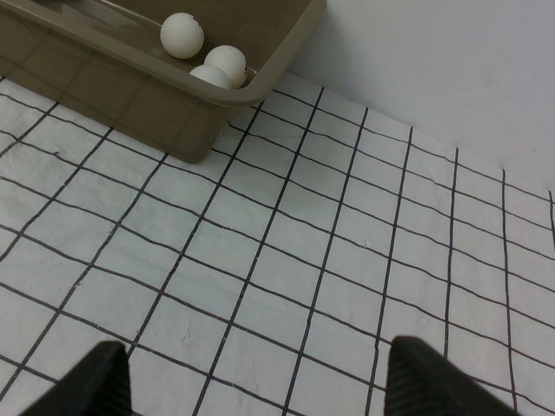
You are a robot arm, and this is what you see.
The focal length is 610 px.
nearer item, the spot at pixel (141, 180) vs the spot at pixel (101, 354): the spot at pixel (101, 354)
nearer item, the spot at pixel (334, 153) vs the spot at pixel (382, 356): the spot at pixel (382, 356)
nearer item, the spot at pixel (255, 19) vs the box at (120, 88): the box at (120, 88)
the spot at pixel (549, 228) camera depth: 0.569 m
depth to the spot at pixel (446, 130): 0.613 m
